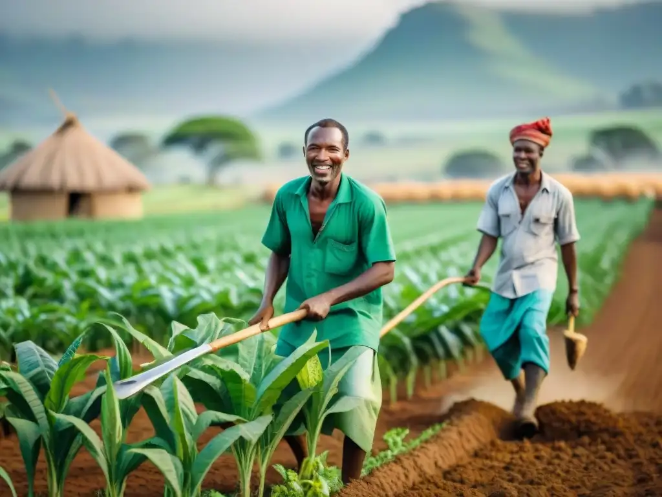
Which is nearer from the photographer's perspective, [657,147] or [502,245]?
[502,245]

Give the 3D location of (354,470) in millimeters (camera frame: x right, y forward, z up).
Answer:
(95, 3557, -897)

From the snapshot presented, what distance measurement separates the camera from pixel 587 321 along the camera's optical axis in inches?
351

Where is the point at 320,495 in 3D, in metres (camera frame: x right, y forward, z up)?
(-0.04, 3.30, -0.92)

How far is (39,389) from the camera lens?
3.23 meters

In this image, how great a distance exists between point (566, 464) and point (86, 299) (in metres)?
5.11

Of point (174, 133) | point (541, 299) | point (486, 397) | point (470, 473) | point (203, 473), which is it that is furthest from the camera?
point (174, 133)

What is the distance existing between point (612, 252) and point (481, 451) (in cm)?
1014

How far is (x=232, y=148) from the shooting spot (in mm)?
65375

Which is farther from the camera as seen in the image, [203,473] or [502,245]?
[502,245]

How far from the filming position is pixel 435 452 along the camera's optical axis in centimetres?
439

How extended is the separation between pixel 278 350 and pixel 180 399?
0.89 meters

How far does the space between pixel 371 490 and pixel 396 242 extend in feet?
48.3

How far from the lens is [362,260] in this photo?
3752mm

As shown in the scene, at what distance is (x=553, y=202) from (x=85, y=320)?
142 inches

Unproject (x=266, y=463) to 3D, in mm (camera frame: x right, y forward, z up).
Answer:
(-240, 3289, -803)

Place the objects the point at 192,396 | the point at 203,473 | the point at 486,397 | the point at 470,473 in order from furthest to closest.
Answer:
the point at 486,397
the point at 470,473
the point at 192,396
the point at 203,473

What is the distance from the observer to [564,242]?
5.09 meters

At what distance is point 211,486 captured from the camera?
3.84m

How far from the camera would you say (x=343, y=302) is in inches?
144

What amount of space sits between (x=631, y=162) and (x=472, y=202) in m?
38.0

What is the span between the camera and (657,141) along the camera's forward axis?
77875 millimetres
